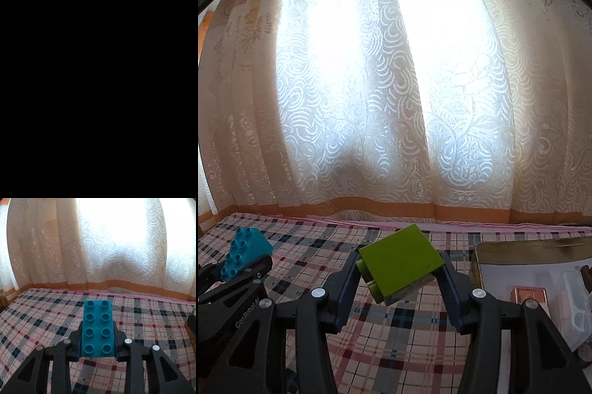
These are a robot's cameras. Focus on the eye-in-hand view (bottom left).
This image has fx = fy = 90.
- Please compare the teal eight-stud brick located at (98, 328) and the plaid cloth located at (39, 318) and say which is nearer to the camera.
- the teal eight-stud brick
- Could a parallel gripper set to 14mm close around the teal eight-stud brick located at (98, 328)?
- no
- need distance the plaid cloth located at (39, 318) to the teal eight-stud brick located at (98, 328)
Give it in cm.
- 22.0cm
